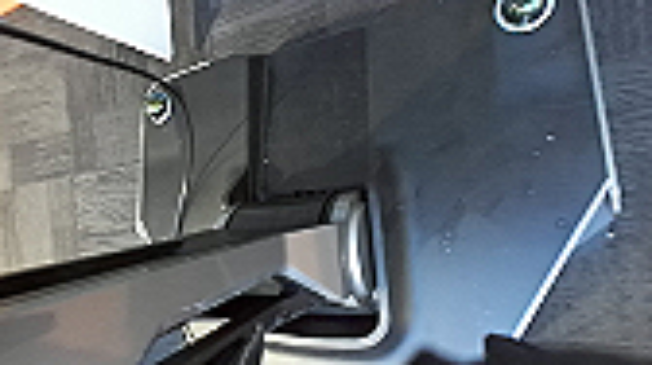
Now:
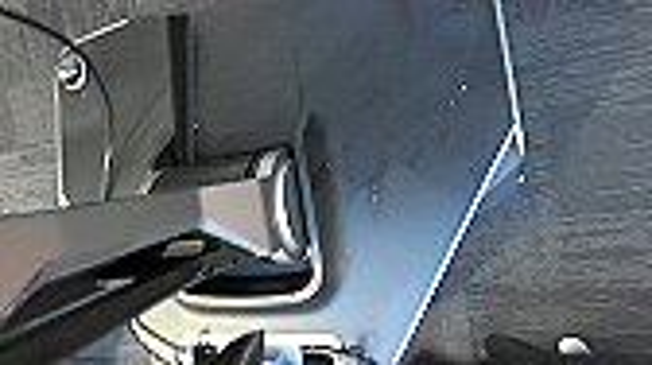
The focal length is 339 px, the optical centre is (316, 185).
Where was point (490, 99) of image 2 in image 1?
[581, 150]
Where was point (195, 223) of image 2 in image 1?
[279, 269]
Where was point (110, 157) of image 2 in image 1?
[186, 189]
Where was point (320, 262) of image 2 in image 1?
[387, 308]
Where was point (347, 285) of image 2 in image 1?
[414, 334]
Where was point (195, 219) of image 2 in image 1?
[279, 266]
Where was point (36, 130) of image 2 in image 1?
[115, 153]
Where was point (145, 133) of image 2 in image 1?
[220, 166]
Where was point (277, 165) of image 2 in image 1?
[350, 208]
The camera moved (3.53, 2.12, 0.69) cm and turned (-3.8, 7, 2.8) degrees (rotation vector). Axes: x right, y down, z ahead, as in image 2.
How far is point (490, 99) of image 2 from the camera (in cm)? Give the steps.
Match in image 1: (581, 150)
Lens distortion: small
Corrected for the turn = (581, 150) rotated by (3.8, -7, -2.8) degrees = (520, 120)
Disparity in x = 520 − 490 = 30 px
Pixels from centre = 520 − 316 = 204 px
Depth = (focal length × move right − pixels from centre × move ahead) / disparity = (339 × 3.53 − 204 × 0.69) / 30 = (1196.67 − 140.76) / 30 = 1055.91 / 30 = 35.2 cm
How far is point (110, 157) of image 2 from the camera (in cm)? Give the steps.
Match in image 1: (186, 189)
Lens distortion: small
Corrected for the turn = (186, 189) rotated by (3.8, -7, -2.8) degrees = (136, 174)
Disparity in x = 136 − 110 = 26 px
Pixels from centre = 136 − 316 = -180 px
Depth = (focal length × move right − pixels from centre × move ahead) / disparity = (339 × 3.53 − (-180) × 0.69) / 26 = (1196.67 − (-124.2)) / 26 = 1320.87 / 26 = 50.8 cm
